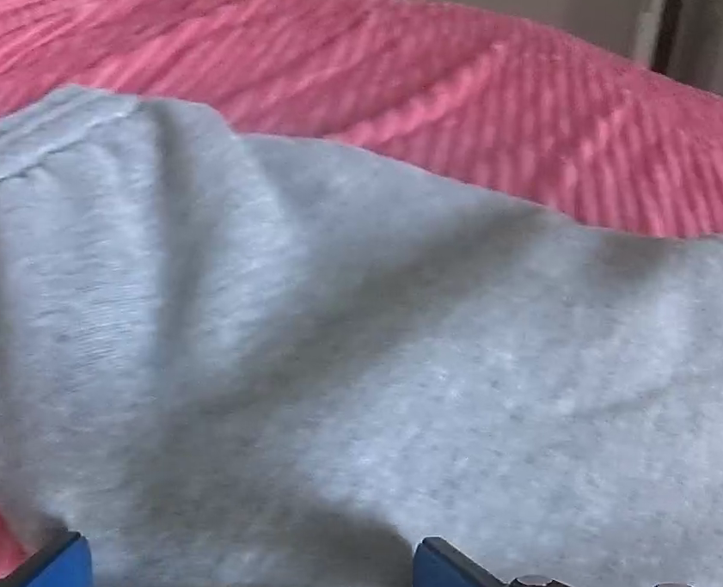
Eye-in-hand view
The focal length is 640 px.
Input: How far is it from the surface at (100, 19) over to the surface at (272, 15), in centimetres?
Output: 17
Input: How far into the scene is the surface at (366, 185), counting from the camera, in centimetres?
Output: 28
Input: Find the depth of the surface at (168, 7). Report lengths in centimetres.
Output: 57
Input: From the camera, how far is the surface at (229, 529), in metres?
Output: 0.15
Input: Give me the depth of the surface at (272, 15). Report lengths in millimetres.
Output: 553
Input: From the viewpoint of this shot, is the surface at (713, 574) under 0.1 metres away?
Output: nope
